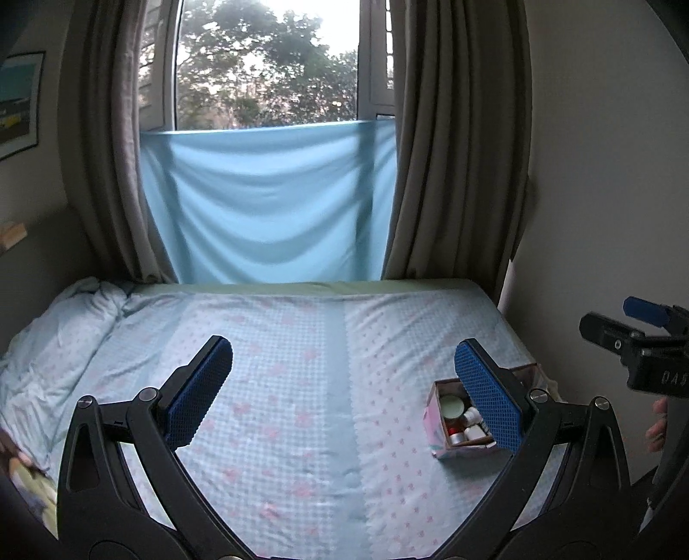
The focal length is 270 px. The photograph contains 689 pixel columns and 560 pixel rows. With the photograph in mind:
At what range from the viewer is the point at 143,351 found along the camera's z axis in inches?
26.54

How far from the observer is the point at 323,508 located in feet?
1.303

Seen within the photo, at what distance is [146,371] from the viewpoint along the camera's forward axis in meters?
0.614

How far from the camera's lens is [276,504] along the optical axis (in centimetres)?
39.5
